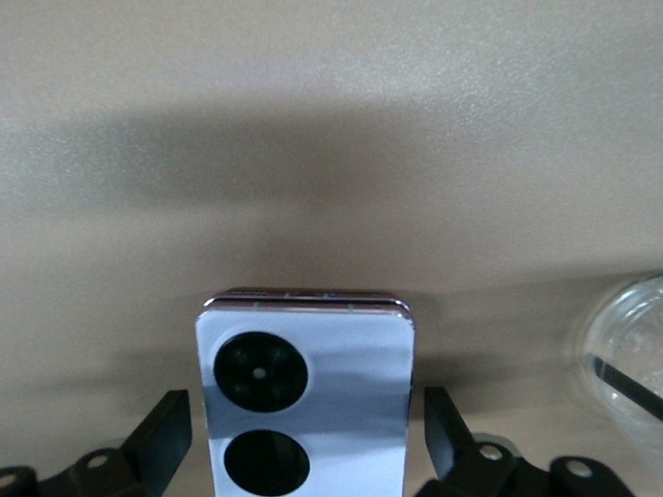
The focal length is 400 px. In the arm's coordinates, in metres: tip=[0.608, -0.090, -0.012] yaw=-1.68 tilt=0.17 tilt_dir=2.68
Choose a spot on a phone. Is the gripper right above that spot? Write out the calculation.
Phone: at (307, 363)
Going straight down, the gripper lands at: (307, 395)
Offset right in the picture: about 0.002 m
Offset up in the picture: about 0.026 m
Picture right, in the arm's axes = (cos(yaw), sin(yaw)) = (cos(-1.68), sin(-1.68)) = (-0.109, -0.994)
Picture up, in the arm's axes = (-sin(yaw), cos(yaw)) = (0.994, -0.109)
Move = offset right * picture right + offset up * picture up = 0.002 * (-0.109, -0.994) + 0.026 * (0.994, -0.109) = (0.026, -0.005) m
Goal = tip + move = (0.608, -0.090) + (0.026, -0.005) = (0.634, -0.095) m
Distance to move = sqrt(0.026^2 + (-0.005)^2) = 0.026 m
Lined up (within 0.02 m)? 0.026 >= 0.02, so no
